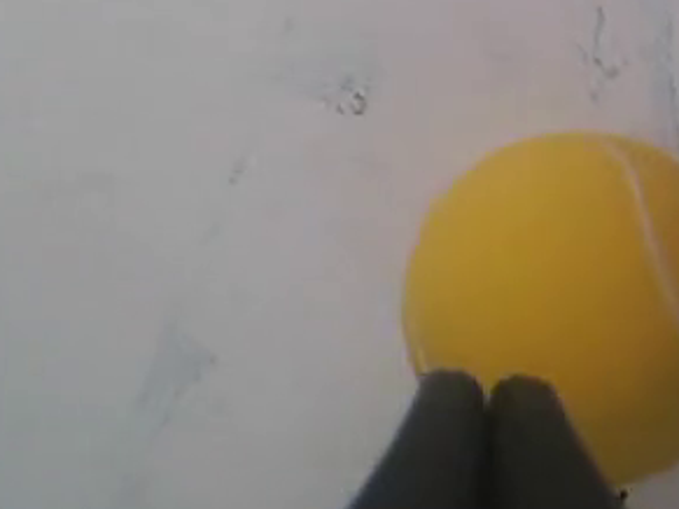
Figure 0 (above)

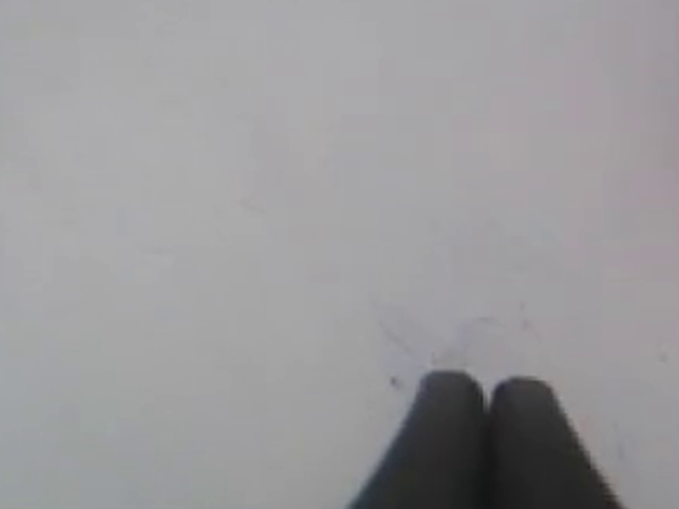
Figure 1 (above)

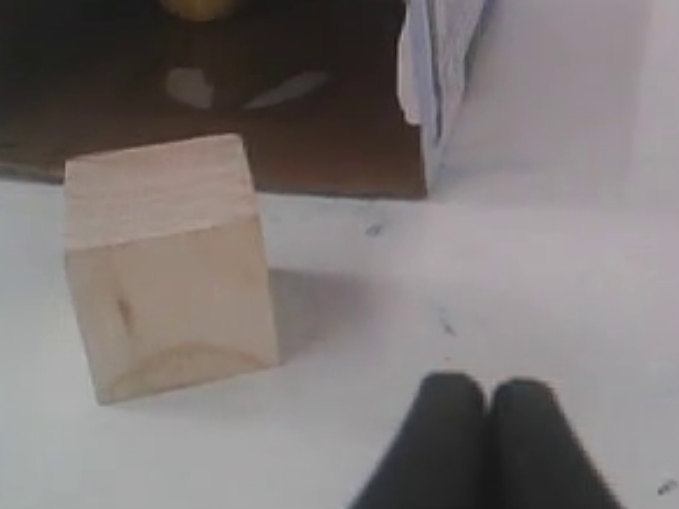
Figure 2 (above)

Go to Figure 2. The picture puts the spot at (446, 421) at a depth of 10.5 cm.
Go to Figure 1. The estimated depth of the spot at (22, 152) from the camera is 28.1 cm.
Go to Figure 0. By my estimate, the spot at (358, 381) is 22.5 cm from the camera.
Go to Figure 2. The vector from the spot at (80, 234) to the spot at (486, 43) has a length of 29.7 cm.
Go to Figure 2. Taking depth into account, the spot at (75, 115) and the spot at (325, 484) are 27.2 cm apart.
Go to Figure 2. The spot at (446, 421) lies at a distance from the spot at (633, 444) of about 27.3 cm.
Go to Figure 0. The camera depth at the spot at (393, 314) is 22.3 cm.
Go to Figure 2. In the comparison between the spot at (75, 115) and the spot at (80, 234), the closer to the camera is the spot at (80, 234).
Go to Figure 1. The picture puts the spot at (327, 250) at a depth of 26.7 cm.
